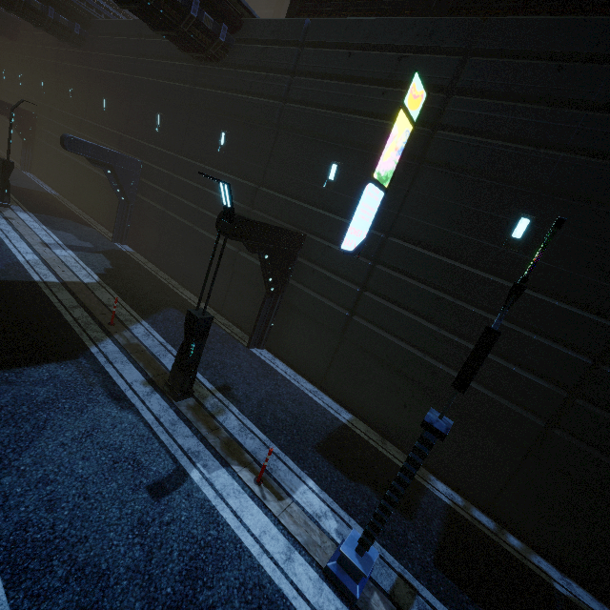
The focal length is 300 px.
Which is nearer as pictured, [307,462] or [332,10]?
[307,462]

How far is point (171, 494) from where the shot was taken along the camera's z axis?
579cm

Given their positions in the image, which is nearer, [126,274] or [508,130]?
[508,130]

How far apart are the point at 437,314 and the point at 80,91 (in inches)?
1106

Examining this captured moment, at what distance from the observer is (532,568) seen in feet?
23.9

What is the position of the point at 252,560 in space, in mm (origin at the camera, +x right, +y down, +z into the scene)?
(-911, 4408, 5254)

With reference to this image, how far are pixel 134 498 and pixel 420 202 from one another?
9.99 m

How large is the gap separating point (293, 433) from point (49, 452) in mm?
5364

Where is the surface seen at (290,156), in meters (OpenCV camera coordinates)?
(-0.57, -5.73, 11.79)

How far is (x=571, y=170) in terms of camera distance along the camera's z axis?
7121 millimetres

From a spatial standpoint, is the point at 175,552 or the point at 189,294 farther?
the point at 189,294

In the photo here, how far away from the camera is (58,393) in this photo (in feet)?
22.8

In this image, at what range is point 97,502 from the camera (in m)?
5.21

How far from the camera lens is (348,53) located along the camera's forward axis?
1009 cm

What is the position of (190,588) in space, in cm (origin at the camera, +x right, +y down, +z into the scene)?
(-173, 428, 461)

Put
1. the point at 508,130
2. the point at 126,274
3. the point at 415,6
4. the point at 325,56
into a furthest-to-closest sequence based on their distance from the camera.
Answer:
the point at 126,274
the point at 325,56
the point at 415,6
the point at 508,130

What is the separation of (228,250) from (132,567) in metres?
11.1

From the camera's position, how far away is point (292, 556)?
18.3 ft

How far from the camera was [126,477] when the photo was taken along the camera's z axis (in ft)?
19.0

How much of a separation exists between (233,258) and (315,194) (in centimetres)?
463

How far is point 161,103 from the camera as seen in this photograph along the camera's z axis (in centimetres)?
1630

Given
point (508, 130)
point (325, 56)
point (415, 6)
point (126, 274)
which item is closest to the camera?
point (508, 130)

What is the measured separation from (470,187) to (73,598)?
1138cm
